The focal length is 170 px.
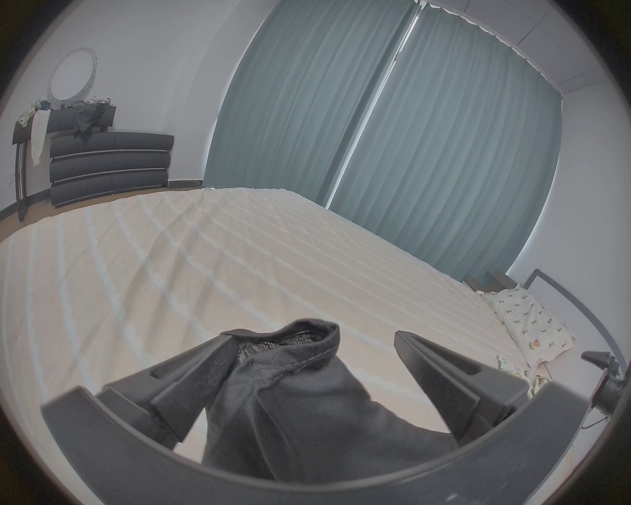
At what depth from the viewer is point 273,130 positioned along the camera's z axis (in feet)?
4.46

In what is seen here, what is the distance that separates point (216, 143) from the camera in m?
1.57

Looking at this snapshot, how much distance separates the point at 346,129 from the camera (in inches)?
45.93

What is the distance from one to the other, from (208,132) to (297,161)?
1.16 metres

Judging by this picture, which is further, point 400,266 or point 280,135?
point 280,135

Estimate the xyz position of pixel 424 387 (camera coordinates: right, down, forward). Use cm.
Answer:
(5.0, 6.2, 5.7)

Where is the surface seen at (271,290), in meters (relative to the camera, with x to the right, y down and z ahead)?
(-0.076, 0.068, 0.295)

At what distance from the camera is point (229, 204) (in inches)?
21.47

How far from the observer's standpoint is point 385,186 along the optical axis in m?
1.23

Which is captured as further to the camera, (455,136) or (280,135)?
(280,135)

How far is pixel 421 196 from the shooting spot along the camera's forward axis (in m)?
1.16

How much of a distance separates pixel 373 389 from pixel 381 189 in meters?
1.34

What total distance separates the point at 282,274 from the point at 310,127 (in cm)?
143.0

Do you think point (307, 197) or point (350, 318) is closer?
point (350, 318)

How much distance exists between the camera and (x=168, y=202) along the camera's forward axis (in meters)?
0.39

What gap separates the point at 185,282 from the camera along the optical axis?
0.22 meters

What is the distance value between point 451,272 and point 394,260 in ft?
3.30

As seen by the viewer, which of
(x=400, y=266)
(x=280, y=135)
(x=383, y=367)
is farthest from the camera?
(x=280, y=135)

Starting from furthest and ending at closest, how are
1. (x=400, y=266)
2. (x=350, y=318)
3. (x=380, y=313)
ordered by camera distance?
(x=400, y=266) → (x=380, y=313) → (x=350, y=318)

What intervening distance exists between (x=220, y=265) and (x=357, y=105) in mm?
1513

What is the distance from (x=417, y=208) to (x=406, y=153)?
1.439 ft

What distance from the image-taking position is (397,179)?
3.889ft

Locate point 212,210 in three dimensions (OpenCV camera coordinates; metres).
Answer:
(-0.309, -0.127, 0.459)
